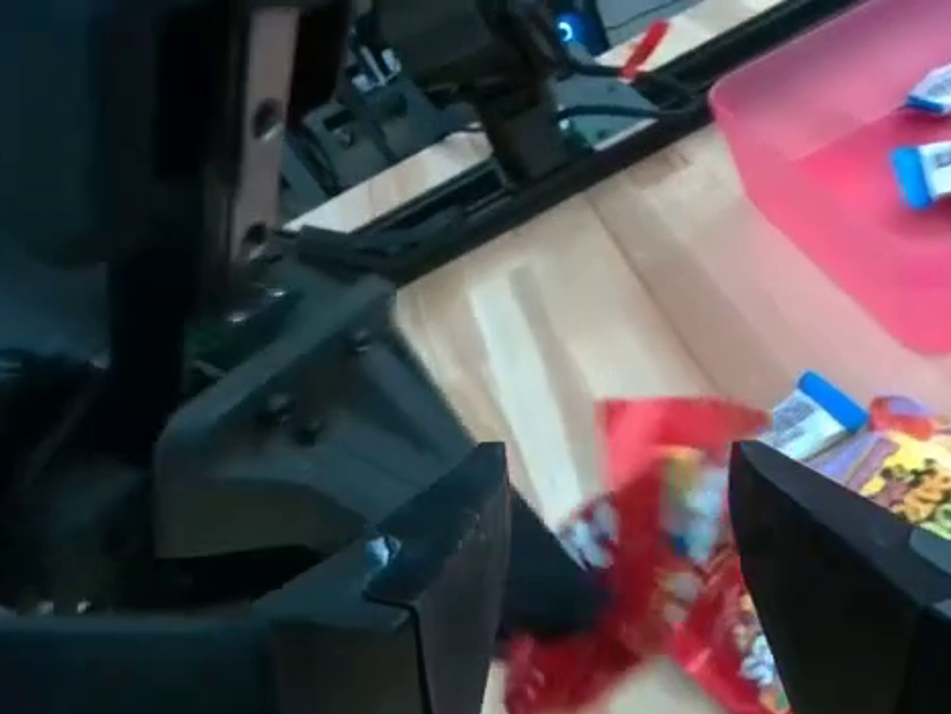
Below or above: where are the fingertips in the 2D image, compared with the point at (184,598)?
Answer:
above
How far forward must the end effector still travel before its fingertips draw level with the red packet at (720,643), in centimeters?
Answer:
8.6
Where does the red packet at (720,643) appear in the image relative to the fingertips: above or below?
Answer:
below
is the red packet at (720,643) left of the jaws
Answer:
no
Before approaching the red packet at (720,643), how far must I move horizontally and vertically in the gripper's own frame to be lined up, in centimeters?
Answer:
right by 4.1, down by 11.6
